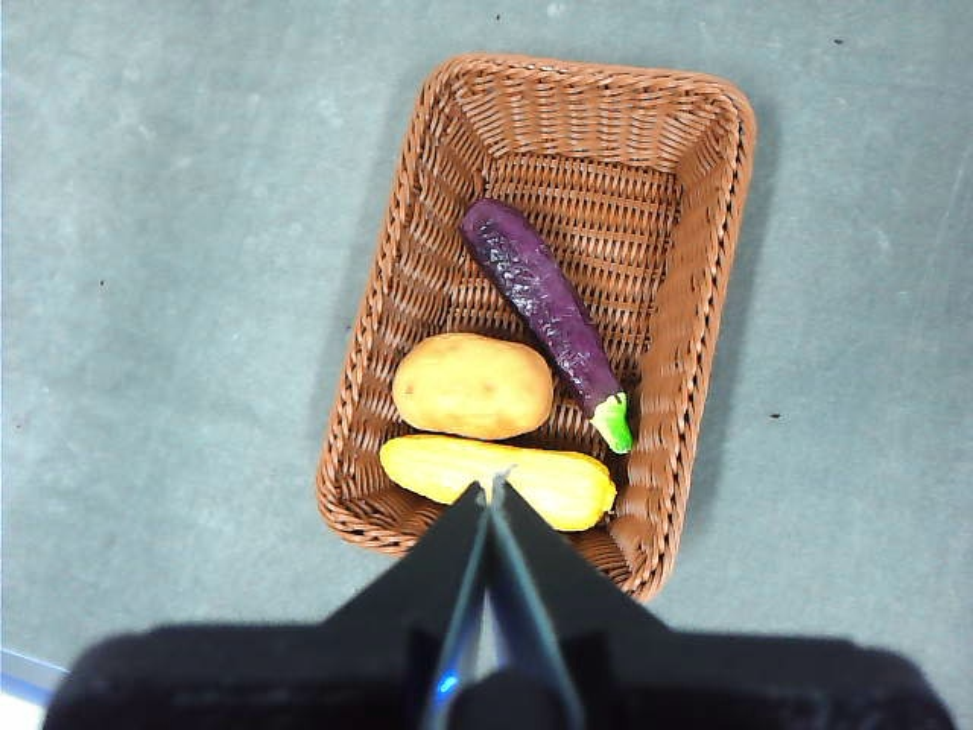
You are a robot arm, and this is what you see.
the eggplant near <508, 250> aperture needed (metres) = 0.031
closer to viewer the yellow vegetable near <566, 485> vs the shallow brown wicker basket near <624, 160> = yellow vegetable
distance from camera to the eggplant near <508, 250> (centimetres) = 39.5
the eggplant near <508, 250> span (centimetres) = 15.1
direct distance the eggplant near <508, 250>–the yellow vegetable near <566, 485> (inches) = 5.4
